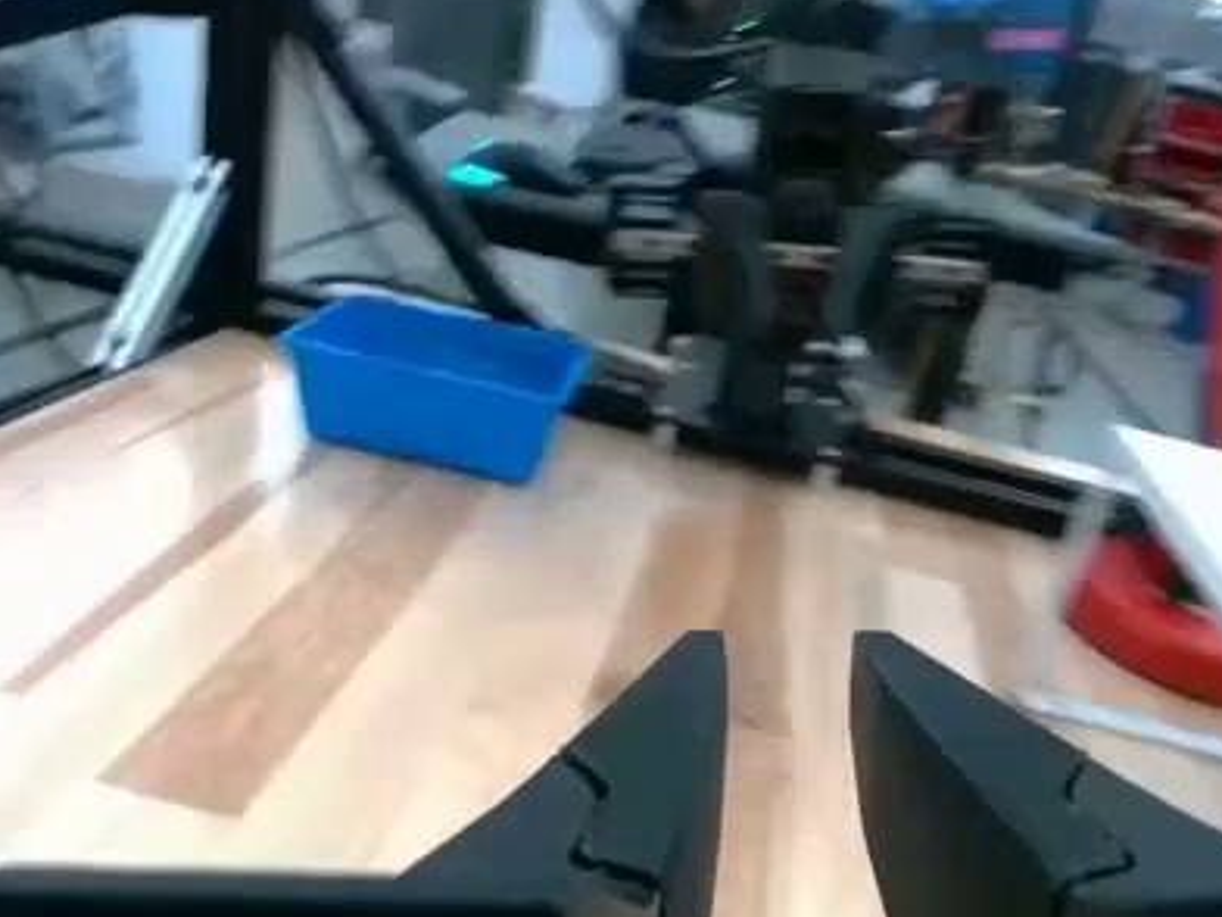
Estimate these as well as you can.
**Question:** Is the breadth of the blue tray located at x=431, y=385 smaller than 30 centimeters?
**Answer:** Yes.

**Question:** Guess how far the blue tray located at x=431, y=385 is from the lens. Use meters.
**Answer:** About 0.525 meters.

